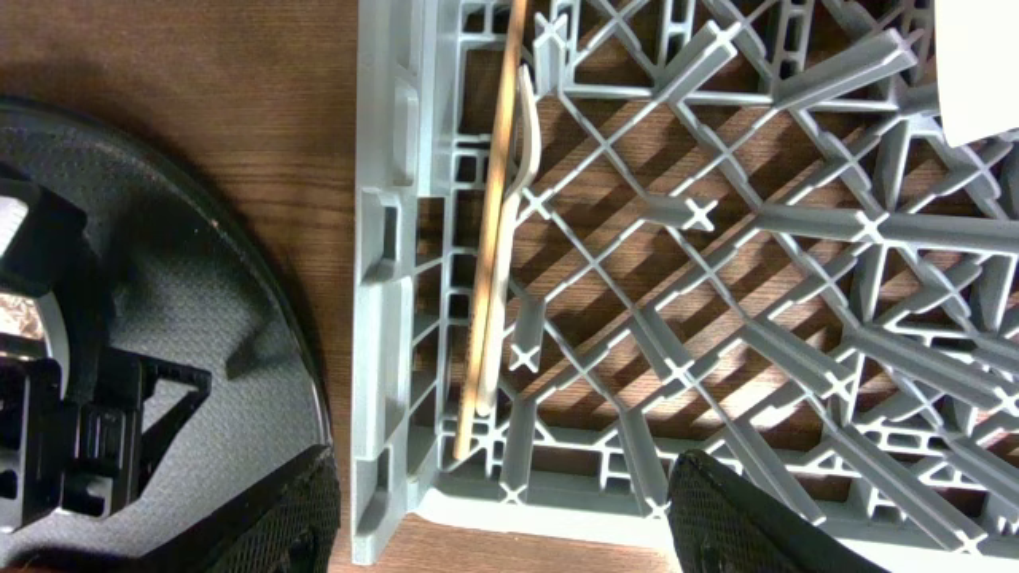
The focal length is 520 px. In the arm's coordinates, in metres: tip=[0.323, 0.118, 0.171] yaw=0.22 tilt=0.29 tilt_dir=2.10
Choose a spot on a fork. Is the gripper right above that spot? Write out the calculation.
Fork: pixel (494, 331)
Going straight down, the gripper lands at: (529, 343)
Gap right in the picture ≈ -0.019 m
Gap up in the picture ≈ -0.010 m, ignoring height (the point only appears above the landing spot because of the viewpoint)
Picture right, in the arm's axes = (cos(yaw), sin(yaw)) = (cos(0.22), sin(0.22)) = (0.976, 0.218)
Picture up, in the arm's axes = (-sin(yaw), cos(yaw)) = (-0.218, 0.976)
Move = gap right × picture right + gap up × picture up = -0.019 × (0.976, 0.218) + (-0.010) × (-0.218, 0.976) = (-0.016, -0.014) m
Target = tip + move = (0.323, 0.118) + (-0.016, -0.014) = (0.307, 0.104) m
Distance to move = √((-0.016)² + (-0.014)²) = 0.021 m
Lined up (within 0.02 m)? 0.021 ≥ 0.02, so no
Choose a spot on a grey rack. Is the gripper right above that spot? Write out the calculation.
Grey rack: pixel (382, 239)
Going straight down, the gripper lands at: (529, 343)
Gap right in the picture ≈ -0.055 m
Gap up in the picture ≈ 0.036 m
Picture right, in the arm's axes = (cos(yaw), sin(yaw)) = (cos(0.22), sin(0.22)) = (0.976, 0.218)
Picture up, in the arm's axes = (-sin(yaw), cos(yaw)) = (-0.218, 0.976)
Move = gap right × picture right + gap up × picture up = -0.055 × (0.976, 0.218) + 0.036 × (-0.218, 0.976) = (-0.062, 0.023) m
Target = tip + move = (0.323, 0.118) + (-0.062, 0.023) = (0.261, 0.141) m
Distance to move = √((-0.062)² + 0.023²) = 0.066 m
Lined up (within 0.02 m)? 0.066 ≥ 0.02, so no
